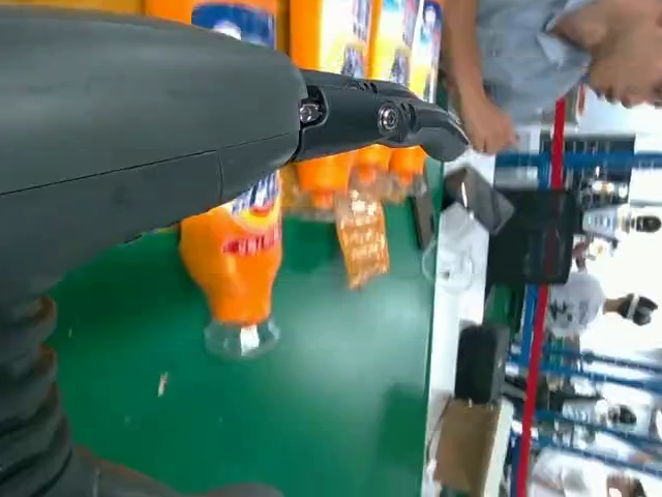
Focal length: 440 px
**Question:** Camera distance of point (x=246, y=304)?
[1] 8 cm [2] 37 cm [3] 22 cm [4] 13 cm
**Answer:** 2

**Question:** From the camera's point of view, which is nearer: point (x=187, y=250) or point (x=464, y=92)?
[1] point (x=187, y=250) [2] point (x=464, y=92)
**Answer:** 1

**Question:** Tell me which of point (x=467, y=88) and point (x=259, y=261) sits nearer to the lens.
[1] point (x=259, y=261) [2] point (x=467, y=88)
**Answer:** 1

